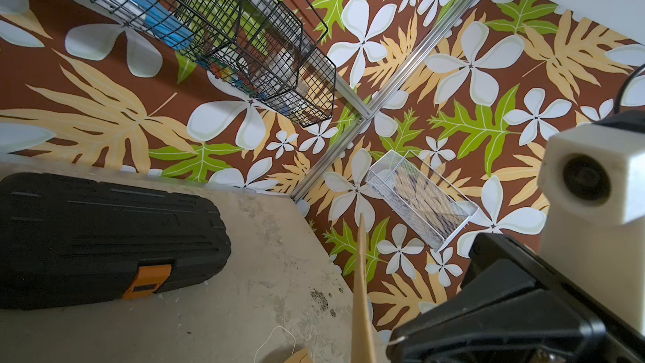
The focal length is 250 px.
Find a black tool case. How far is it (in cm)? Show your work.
Pixel: (96, 229)
Endpoints: (115, 183), (115, 299)
Span in pixels = 299 - 183 = 116 px
True span ≈ 13.6 cm
Distance = focal length × true span / span in pixels = 250 × 13.6 / 116 = 29.3 cm
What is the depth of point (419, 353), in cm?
11.7
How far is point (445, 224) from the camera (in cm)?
69.1
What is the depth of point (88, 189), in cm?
30.7
